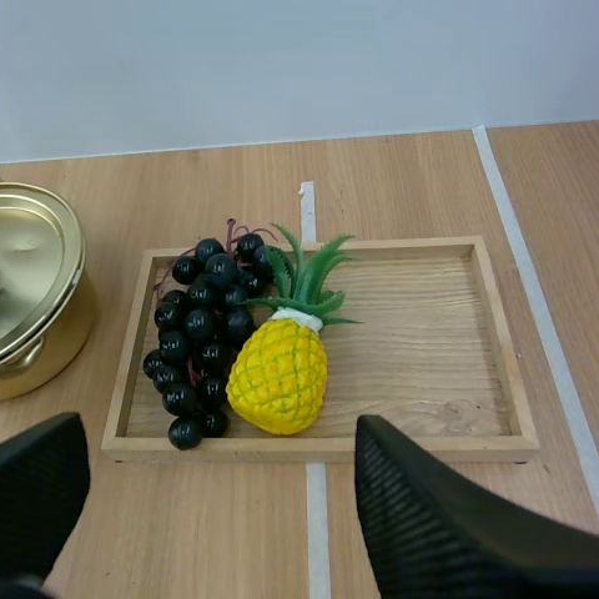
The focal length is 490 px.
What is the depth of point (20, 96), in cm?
44.0
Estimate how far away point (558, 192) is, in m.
0.40
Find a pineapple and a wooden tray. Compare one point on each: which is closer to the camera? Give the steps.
Pineapple: pixel (278, 374), depth ~ 26.9 cm
Wooden tray: pixel (428, 362), depth ~ 32.5 cm
Depths: 26.9 < 32.5
Closer to the camera: pineapple
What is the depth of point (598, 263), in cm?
36.1
